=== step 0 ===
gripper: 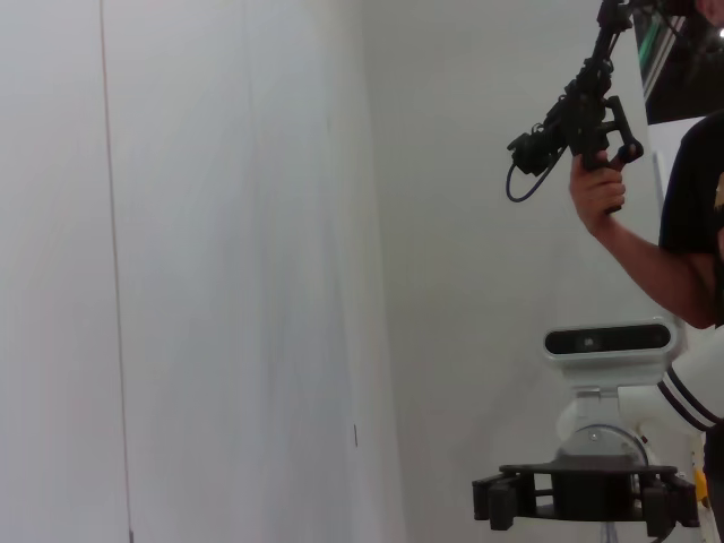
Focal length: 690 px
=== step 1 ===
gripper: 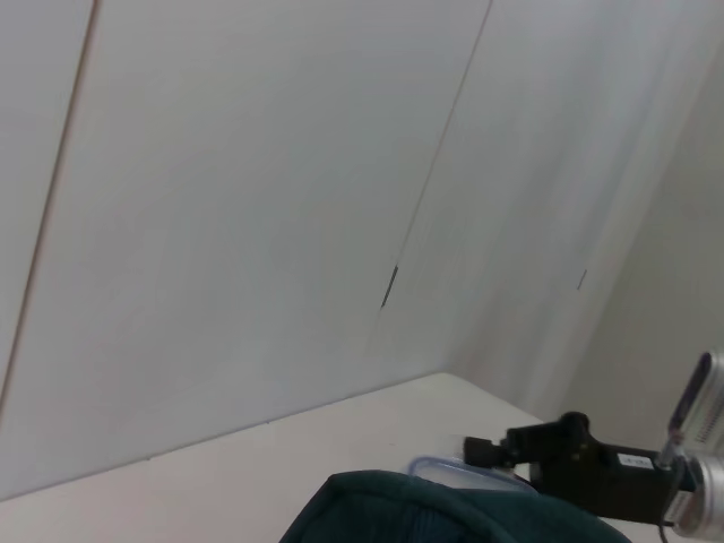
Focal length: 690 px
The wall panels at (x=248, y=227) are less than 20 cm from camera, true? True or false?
false
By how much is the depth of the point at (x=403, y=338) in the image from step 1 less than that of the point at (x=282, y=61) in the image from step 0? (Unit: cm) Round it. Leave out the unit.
42
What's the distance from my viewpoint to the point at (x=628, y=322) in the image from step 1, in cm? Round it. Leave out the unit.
153
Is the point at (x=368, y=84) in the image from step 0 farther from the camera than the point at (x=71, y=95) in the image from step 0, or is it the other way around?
point at (x=368, y=84) in the image from step 0
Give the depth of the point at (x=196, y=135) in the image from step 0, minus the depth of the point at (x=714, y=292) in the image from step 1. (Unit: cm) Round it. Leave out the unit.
-61
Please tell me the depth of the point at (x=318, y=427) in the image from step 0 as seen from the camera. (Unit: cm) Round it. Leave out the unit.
112
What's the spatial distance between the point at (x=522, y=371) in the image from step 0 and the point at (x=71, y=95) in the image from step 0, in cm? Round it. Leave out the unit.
120
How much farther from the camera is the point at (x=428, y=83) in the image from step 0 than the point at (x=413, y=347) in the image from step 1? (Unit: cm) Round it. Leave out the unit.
91
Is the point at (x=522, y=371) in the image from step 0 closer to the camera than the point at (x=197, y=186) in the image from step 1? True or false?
false
